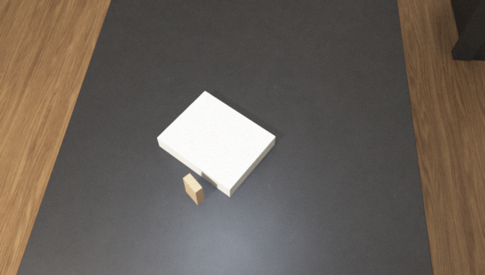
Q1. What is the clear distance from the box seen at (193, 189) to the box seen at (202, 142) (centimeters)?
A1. 3.1 cm

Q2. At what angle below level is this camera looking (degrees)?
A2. 59 degrees

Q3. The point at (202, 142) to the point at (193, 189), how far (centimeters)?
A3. 13.1 cm

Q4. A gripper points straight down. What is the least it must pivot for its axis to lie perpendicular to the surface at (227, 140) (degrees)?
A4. 0 degrees

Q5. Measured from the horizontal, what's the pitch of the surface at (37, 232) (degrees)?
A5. 0 degrees

